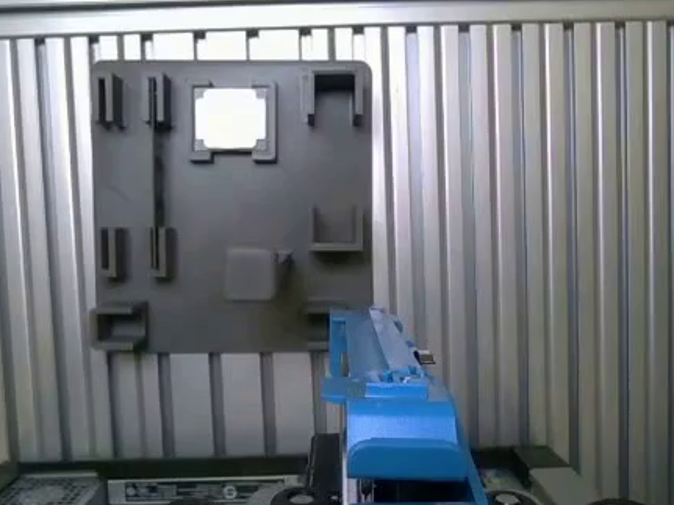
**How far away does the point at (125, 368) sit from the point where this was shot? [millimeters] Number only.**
468

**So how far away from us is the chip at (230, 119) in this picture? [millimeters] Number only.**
448

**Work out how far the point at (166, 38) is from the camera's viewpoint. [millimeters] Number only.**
465

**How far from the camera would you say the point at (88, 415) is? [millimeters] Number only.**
467

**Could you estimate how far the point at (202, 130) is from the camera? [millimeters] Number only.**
447

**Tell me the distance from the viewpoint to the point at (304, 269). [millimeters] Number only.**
464

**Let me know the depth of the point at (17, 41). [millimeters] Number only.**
462

